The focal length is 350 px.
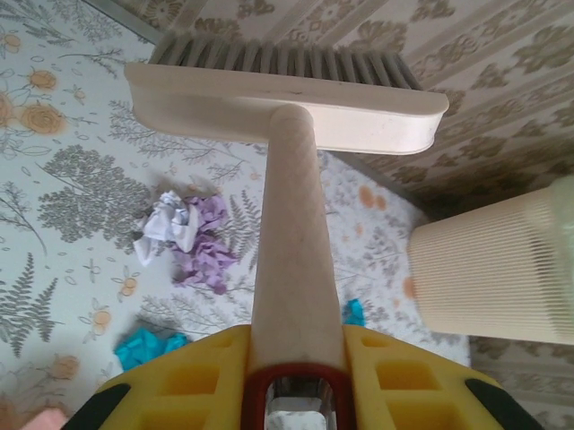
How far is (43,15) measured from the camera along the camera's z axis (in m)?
0.328

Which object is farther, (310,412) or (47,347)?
(47,347)

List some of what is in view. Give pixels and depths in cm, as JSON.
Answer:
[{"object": "brush", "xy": [287, 98], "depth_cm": 14.8}, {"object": "counter", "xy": [63, 206], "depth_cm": 30.2}, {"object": "paper scraps", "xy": [202, 242], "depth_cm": 35.7}]

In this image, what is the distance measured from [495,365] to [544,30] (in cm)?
63.1

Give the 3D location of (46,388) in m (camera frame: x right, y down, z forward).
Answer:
(-0.188, 0.133, 0.266)

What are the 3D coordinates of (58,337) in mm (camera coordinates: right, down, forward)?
(-186, 98, 278)

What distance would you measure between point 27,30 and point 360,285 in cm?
49.6

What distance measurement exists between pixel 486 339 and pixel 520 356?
0.228 feet

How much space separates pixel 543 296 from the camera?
468 mm

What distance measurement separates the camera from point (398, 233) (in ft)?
2.091

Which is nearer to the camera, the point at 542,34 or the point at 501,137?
the point at 542,34

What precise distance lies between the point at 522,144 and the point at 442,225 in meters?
0.178

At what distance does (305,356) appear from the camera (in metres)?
0.071

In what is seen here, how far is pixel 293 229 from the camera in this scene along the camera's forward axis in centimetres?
9.8

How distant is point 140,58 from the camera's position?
0.383 metres

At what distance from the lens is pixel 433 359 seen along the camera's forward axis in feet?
0.221

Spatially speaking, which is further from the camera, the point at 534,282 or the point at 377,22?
the point at 534,282

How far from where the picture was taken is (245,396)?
0.067 meters
